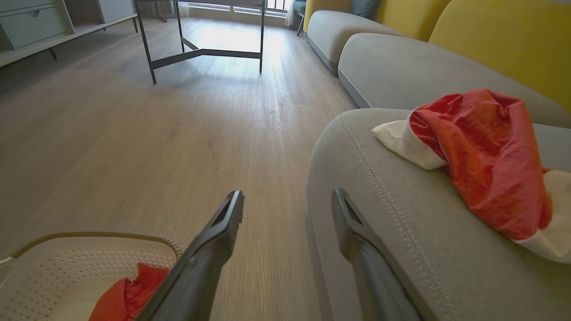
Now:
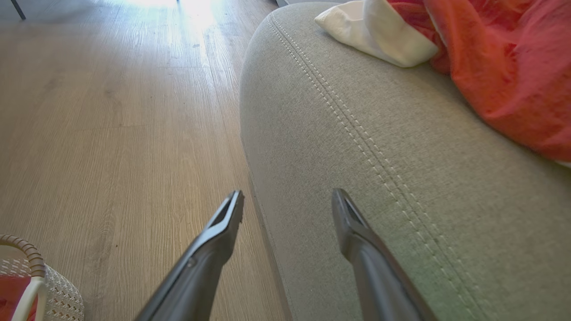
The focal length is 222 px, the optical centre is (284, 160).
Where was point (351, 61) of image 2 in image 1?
[393, 161]
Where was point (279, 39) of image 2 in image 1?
[347, 137]
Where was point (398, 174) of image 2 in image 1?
[412, 234]
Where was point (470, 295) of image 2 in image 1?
[441, 297]
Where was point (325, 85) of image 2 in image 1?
[375, 175]
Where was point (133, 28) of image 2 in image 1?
[228, 95]
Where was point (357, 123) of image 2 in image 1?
[392, 201]
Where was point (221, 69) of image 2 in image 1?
[291, 132]
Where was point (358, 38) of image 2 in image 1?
[398, 148]
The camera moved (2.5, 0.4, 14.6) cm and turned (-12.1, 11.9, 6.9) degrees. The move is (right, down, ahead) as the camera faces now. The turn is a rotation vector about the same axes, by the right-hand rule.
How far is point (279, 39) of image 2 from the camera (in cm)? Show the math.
Same point in image 1: (347, 137)
Lens distortion: small
Without the rotation = (347, 137) rotated by (12.1, -11.9, -6.9) degrees = (295, 85)
Shift in y = 85 − 39 = 46 px
Pixels from centre = 85 − 160 = -75 px
Depth = (focal length × move down − pixels from centre × move ahead) / shift = (222 × 0.4 − (-75) × 14.6) / 46 = (88.8 − (-1095)) / 46 = 1183.8 / 46 = 25.7 cm
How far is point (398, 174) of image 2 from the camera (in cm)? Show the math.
Same point in image 1: (412, 234)
Lens distortion: small
Without the rotation = (412, 234) rotated by (12.1, -11.9, -6.9) degrees = (357, 169)
Shift in x = 357 − 398 = -41 px
Pixels from centre = 357 − 284 = 73 px
Depth = (focal length × move right − pixels from centre × move ahead) / shift = (222 × 2.5 − 73 × 14.6) / (-41) = (555 − 1065.8) / (-41) = -510.8 / (-41) = 12.5 cm
